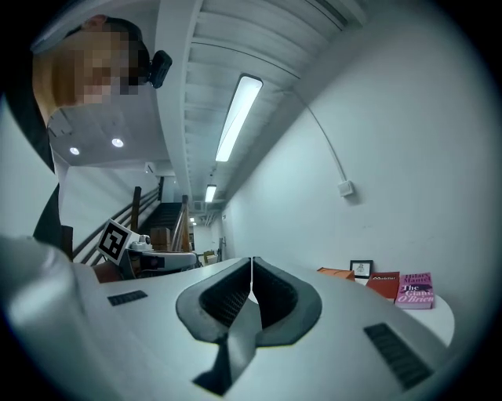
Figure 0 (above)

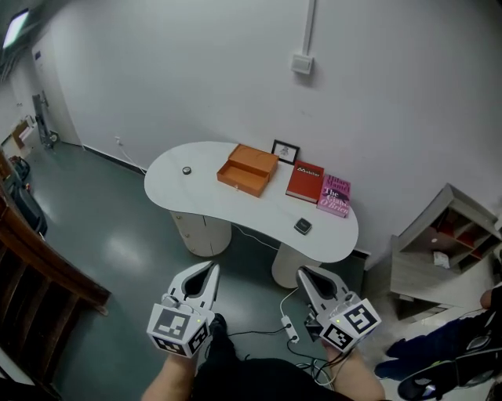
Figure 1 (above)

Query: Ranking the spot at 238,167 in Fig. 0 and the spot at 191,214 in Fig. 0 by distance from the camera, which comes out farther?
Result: the spot at 191,214 in Fig. 0
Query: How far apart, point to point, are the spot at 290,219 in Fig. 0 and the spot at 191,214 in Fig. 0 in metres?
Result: 4.27 m
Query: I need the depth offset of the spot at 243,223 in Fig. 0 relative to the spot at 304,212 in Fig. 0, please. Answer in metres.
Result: 1.47 m
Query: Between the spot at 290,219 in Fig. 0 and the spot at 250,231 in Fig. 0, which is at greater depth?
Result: the spot at 250,231 in Fig. 0
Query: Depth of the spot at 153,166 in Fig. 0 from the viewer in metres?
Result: 4.23 m
